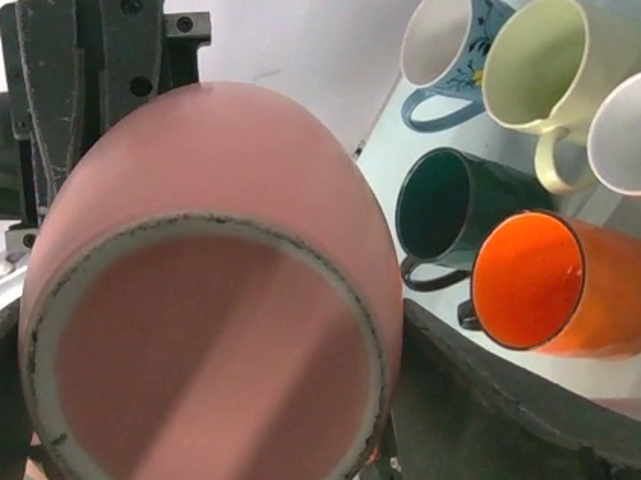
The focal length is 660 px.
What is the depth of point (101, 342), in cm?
10.3
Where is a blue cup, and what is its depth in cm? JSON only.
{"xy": [457, 20], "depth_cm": 48.7}
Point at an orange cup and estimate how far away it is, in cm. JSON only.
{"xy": [609, 313], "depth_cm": 37.2}
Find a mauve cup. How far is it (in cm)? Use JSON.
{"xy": [211, 298], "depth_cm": 10.0}
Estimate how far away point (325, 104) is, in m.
0.81
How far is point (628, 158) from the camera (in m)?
0.36
